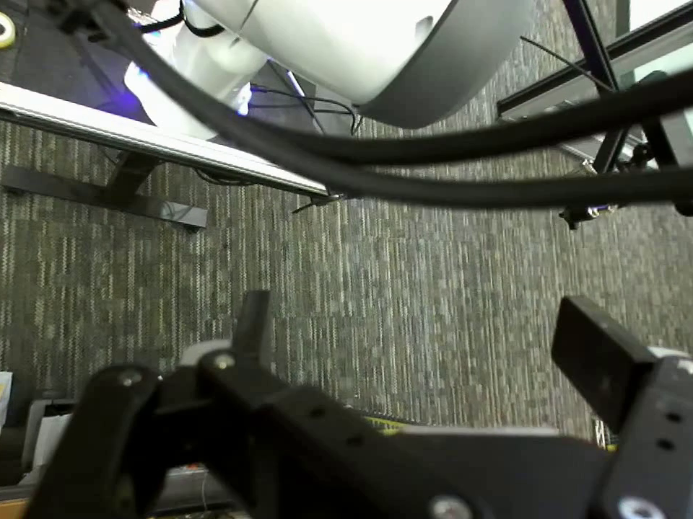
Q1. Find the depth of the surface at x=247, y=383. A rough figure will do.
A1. roughly 11 cm

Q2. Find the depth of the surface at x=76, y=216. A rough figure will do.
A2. roughly 158 cm

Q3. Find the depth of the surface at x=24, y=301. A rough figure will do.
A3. roughly 149 cm

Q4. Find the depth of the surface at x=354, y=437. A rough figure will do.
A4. roughly 9 cm

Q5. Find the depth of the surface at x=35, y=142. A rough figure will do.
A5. roughly 153 cm

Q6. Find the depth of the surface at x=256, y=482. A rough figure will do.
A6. roughly 10 cm

